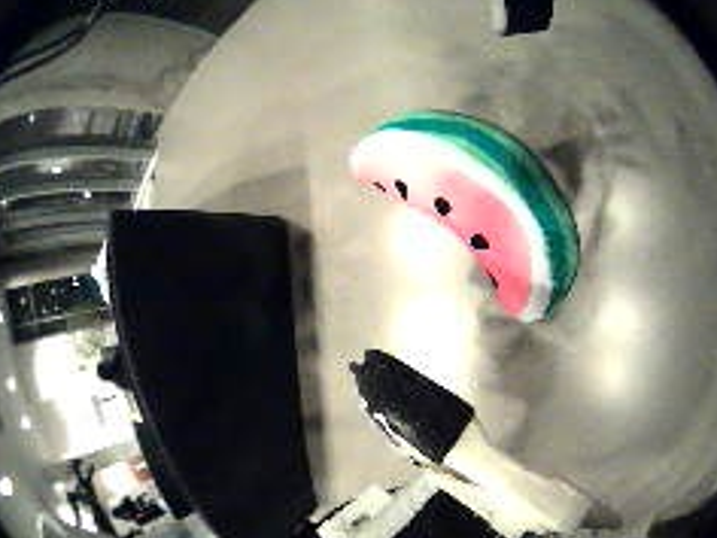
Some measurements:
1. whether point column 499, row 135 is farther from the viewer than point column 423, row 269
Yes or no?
No.
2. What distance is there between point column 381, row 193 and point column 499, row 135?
9.3 cm.
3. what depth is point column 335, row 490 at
19.9 cm.
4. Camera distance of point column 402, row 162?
9.8 cm.
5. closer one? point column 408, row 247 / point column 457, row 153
Point column 457, row 153.
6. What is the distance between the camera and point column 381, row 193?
15.8 cm.
